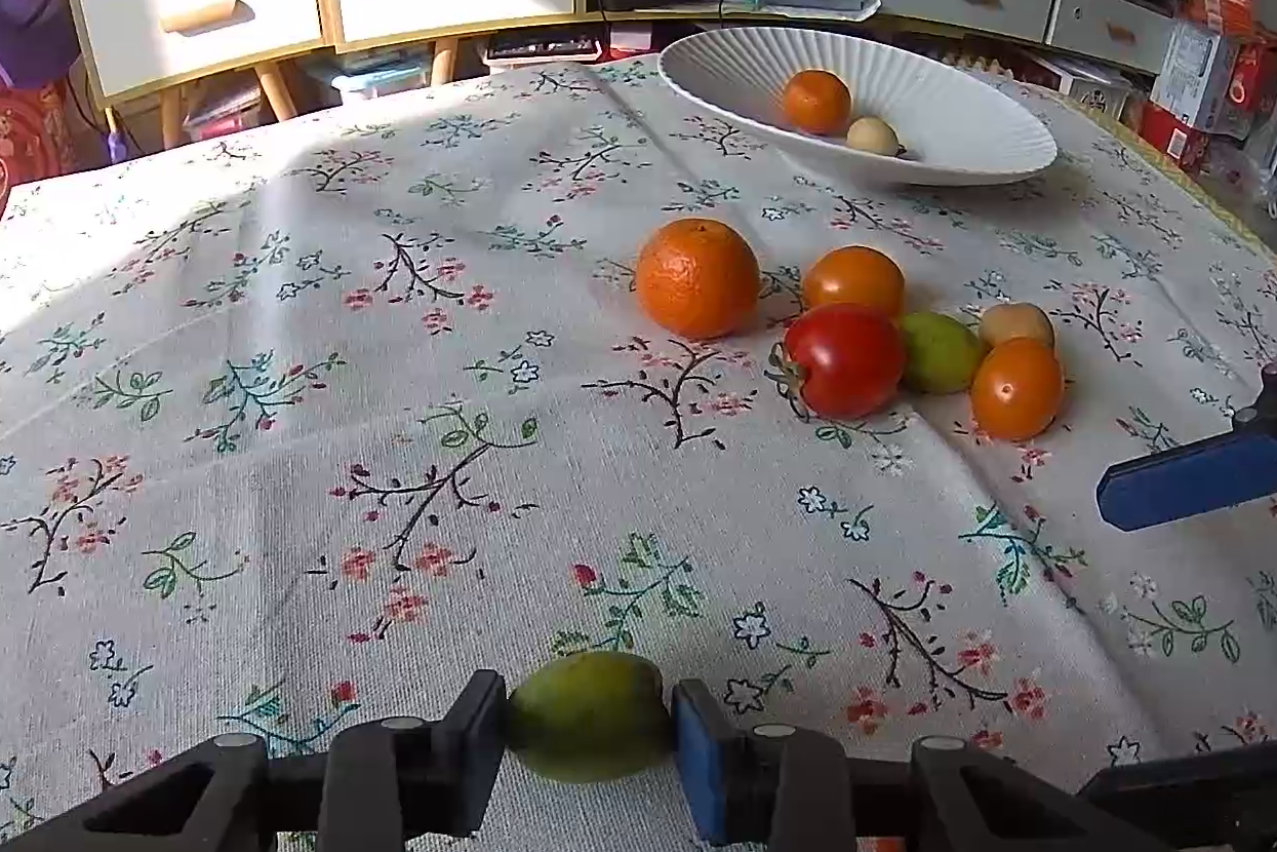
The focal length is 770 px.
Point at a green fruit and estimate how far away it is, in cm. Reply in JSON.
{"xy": [589, 715], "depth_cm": 14.3}
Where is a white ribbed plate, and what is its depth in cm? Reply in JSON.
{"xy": [959, 132], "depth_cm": 34.8}
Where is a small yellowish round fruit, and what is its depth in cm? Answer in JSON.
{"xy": [1005, 322], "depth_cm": 23.1}
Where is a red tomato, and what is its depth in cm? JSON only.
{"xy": [845, 350], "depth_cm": 21.0}
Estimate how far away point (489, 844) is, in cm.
14.8
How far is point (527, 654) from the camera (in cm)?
17.8
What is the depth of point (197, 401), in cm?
23.4
